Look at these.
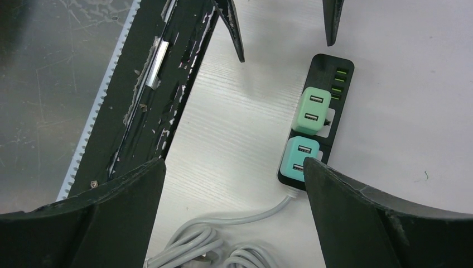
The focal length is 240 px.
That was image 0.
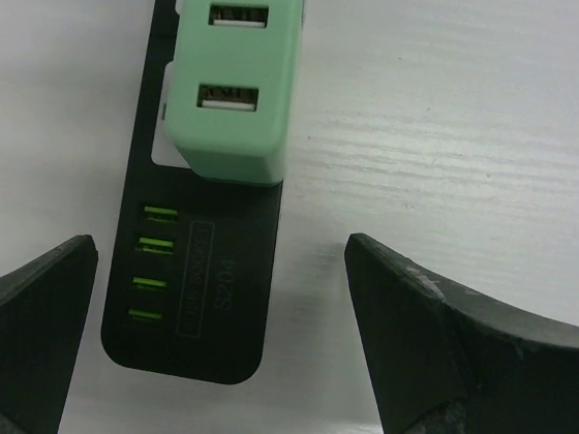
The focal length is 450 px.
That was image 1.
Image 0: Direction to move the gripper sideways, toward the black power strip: right.
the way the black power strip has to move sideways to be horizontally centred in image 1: right.
